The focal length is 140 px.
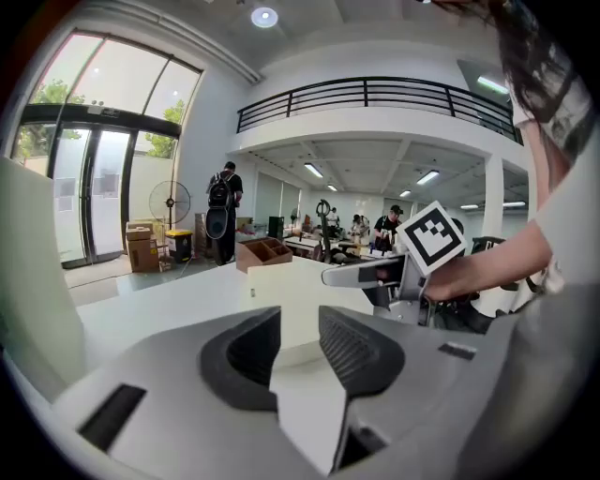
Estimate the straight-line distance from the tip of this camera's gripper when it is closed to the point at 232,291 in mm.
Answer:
378

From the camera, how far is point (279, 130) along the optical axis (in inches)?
91.58

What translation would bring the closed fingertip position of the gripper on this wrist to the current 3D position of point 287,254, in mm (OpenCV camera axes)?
(-67, 26, 497)

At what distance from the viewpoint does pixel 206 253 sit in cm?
240.1

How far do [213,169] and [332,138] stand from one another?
2703mm

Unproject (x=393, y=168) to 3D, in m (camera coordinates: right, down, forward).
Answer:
(2.405, -1.777, 3.063)

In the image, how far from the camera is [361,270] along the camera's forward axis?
17.6cm

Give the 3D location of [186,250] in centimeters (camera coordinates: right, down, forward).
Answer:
(-204.0, 25.7, 208.9)

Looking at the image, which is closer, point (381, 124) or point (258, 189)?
point (381, 124)

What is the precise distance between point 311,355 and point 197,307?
0.302m

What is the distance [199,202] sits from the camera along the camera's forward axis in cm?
270.2

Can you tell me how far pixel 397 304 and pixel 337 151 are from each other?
145.37 inches

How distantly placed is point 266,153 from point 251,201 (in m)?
1.481

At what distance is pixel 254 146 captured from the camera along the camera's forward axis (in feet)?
8.921

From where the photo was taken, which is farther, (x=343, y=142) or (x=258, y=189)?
(x=258, y=189)

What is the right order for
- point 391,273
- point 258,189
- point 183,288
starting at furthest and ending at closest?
1. point 258,189
2. point 183,288
3. point 391,273

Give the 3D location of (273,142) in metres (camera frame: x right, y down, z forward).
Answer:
(-0.559, -1.903, 2.525)

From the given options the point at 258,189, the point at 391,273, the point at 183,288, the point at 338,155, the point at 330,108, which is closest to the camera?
the point at 391,273

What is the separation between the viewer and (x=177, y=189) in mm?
2222

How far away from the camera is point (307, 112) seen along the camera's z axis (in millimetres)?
2224

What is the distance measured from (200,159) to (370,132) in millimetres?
3378

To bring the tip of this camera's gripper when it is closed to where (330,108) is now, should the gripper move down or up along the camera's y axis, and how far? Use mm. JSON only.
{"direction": "up", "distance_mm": 2426}

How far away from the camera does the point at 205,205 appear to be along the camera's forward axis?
9.380ft

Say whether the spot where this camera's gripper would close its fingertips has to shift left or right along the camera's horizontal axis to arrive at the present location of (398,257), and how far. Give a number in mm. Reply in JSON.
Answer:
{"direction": "right", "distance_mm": 119}

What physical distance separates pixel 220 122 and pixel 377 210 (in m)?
5.603

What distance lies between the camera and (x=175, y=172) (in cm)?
213.0
